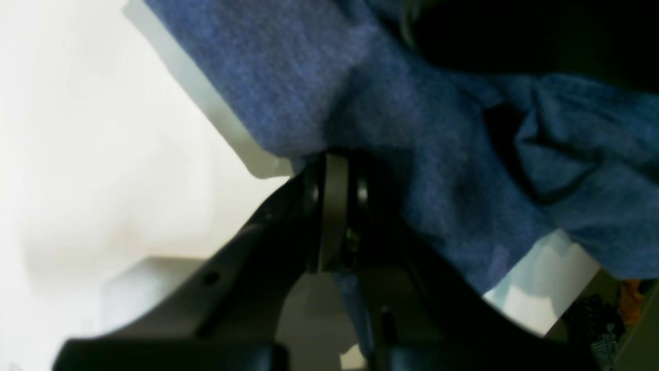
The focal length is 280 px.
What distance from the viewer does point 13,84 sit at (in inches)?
3.14

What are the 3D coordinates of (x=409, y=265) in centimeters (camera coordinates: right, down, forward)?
(1.8, 1.8, 6.6)

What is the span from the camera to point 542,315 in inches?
6.93

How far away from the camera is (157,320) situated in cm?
5.1

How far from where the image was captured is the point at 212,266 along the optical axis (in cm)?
6.4

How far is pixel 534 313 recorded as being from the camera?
0.566ft

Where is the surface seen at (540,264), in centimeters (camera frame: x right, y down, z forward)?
(12.3, 4.5, 16.6)

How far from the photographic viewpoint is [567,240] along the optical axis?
0.173m

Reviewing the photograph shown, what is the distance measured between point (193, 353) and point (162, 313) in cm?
2.0

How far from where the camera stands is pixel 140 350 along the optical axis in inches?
1.50

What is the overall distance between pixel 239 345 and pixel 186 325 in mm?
18

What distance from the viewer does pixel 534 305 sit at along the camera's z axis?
171 millimetres

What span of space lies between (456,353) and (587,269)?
217 mm

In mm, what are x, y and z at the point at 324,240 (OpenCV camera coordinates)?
(-4, 18, 96)

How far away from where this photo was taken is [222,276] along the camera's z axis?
6.1 centimetres
